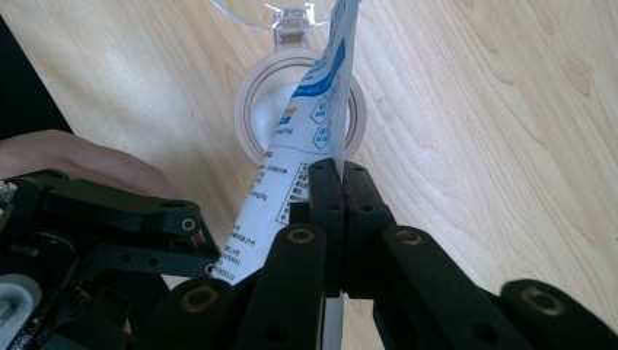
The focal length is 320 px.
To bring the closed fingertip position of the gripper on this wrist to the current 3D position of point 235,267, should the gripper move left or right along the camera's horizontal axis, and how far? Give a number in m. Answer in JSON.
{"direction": "left", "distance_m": 0.037}

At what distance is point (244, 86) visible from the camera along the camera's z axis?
7.19 inches

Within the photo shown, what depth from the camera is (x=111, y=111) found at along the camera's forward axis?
26.6 centimetres

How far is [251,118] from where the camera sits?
18.6 centimetres

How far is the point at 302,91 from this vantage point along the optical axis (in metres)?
0.160

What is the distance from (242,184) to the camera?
27.6 cm

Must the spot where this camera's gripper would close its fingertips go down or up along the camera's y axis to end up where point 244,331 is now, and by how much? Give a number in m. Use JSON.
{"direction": "down", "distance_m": 0.017}

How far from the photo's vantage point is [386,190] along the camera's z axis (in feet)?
0.939

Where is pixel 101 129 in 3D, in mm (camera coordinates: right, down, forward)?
(-175, -39, 266)

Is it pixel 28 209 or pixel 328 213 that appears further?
pixel 28 209

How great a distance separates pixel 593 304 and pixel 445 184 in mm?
192

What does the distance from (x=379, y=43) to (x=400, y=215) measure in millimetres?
155

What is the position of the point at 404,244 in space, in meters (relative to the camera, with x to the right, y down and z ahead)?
(0.022, 0.016, 0.072)

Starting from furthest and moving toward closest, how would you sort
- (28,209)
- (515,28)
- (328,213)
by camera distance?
(515,28), (28,209), (328,213)

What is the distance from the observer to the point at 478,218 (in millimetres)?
294

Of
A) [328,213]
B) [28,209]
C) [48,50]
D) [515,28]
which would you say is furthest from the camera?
[515,28]

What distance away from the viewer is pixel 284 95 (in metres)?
0.194

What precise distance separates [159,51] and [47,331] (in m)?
0.223

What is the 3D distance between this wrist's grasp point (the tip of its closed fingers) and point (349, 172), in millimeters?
9

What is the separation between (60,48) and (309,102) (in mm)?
244

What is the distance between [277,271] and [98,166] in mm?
138

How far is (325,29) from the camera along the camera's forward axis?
0.277m

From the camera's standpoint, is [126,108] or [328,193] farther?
[126,108]

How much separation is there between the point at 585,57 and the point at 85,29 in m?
0.449

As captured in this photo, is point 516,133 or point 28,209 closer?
point 28,209

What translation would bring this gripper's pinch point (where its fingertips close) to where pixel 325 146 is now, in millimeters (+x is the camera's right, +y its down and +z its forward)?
(-1, -19, 27)

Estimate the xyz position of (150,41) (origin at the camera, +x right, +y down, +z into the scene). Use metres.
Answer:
(-0.134, -0.113, 0.267)
